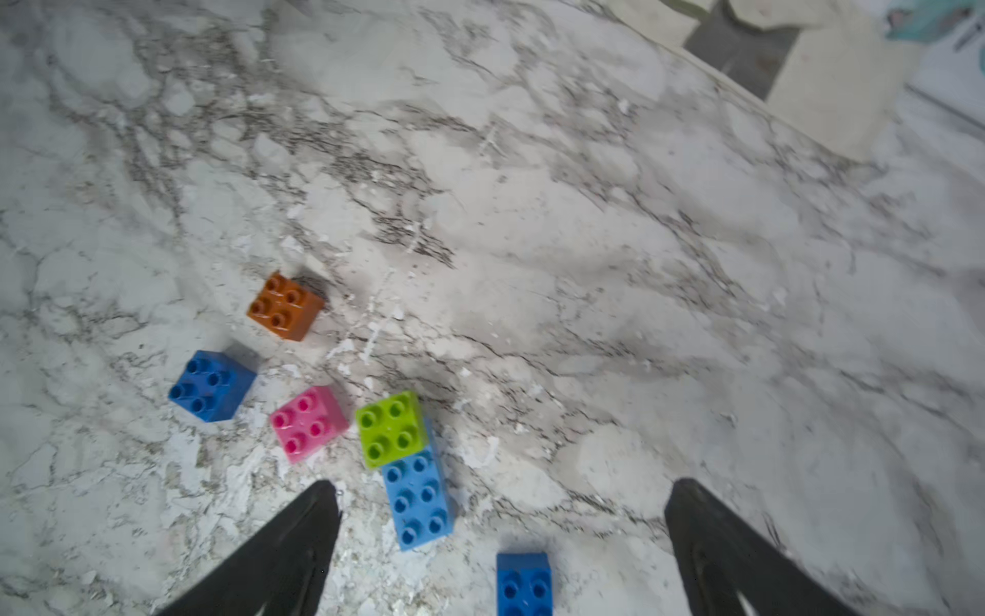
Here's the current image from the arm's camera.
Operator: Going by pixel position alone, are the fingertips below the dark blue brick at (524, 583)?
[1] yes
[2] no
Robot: [2] no
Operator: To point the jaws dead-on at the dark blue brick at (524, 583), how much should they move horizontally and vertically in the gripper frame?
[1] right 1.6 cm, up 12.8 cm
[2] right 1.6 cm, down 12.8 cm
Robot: [2] right 1.6 cm, down 12.8 cm
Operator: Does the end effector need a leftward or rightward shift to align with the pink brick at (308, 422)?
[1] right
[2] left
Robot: [2] left
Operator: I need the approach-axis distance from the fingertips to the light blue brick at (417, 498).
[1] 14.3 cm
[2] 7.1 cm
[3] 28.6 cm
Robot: [2] 7.1 cm
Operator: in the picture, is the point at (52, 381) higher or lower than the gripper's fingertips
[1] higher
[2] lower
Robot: [1] higher
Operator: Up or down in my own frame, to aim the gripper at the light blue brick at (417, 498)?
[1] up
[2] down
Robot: [2] down
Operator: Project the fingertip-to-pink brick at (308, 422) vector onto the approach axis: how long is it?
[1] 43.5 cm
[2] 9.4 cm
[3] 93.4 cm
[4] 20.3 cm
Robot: [2] 9.4 cm
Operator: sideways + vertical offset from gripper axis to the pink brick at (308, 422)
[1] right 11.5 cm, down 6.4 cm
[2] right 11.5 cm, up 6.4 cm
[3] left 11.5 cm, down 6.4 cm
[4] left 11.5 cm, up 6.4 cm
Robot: [3] left 11.5 cm, down 6.4 cm
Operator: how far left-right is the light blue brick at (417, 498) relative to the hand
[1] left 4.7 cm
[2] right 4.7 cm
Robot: [1] left 4.7 cm
